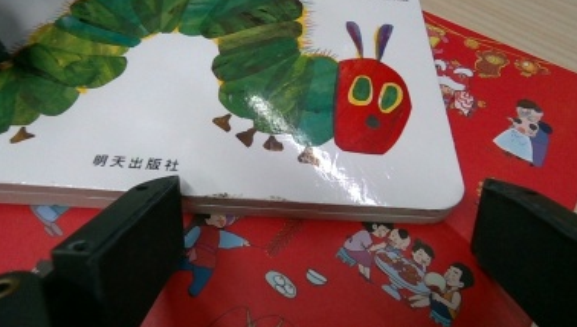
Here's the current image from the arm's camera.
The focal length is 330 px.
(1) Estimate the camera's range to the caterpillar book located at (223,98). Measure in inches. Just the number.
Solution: 4.0
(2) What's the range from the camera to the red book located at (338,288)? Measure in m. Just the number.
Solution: 0.090
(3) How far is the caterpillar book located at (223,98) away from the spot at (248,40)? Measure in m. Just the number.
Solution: 0.028
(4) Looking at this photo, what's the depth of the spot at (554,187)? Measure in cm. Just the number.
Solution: 10.7
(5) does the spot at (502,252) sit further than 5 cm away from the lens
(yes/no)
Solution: Yes.
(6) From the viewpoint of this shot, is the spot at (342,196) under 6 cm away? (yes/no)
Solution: No.
